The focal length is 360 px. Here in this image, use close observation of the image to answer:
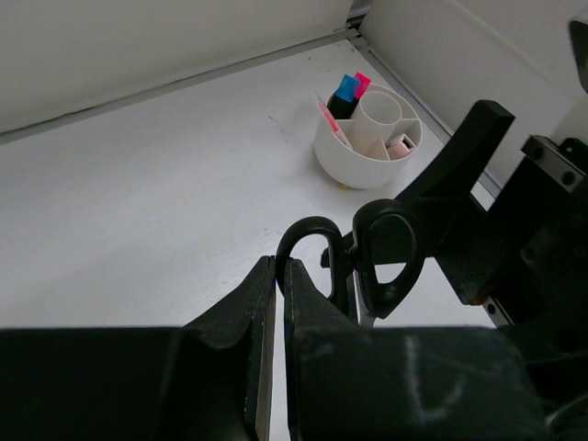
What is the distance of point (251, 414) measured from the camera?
0.071m

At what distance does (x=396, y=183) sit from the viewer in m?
0.595

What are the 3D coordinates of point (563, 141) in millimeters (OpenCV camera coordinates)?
(121, -38, 161)

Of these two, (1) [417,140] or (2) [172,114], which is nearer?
(1) [417,140]

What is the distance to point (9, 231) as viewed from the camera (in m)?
0.441

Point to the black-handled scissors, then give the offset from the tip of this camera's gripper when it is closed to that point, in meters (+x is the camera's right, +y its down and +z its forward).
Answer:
(354, 262), offset (0.031, 0.000, 0.010)

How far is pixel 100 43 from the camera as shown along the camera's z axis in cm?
48.6

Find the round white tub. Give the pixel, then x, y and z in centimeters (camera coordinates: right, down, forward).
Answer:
(363, 165), at (9.2, -8.2, 49.4)

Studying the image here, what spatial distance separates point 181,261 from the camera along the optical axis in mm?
467

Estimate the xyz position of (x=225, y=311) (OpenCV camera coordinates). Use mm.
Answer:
(-17, 21, 88)

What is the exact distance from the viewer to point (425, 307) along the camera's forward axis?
0.506 m

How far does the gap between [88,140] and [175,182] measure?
143mm

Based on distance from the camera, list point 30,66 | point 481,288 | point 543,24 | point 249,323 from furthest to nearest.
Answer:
point 543,24 > point 30,66 > point 481,288 > point 249,323

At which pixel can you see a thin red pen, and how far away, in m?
[333,124], 0.485 m

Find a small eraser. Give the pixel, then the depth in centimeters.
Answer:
(401, 143), 51.3 centimeters

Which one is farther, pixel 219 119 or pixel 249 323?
pixel 219 119

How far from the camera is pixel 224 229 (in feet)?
1.635

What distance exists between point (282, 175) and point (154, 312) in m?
0.268

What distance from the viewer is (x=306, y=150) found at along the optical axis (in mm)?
589

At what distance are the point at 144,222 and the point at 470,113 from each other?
1.381 ft

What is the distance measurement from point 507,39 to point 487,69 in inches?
2.07
